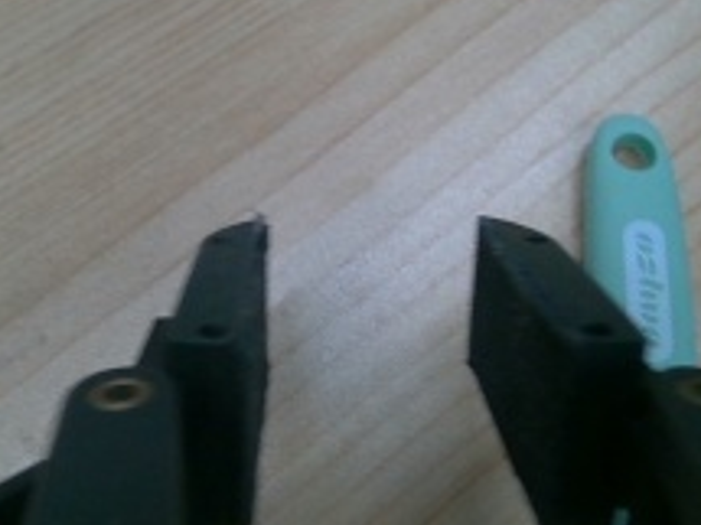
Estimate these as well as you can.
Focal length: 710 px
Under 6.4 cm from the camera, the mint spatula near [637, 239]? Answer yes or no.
No.

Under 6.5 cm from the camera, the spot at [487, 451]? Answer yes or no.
No.

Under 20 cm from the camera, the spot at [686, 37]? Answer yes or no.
Yes.

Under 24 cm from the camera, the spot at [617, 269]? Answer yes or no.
Yes.

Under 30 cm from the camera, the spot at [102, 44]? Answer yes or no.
Yes.

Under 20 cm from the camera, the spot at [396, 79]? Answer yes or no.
Yes.

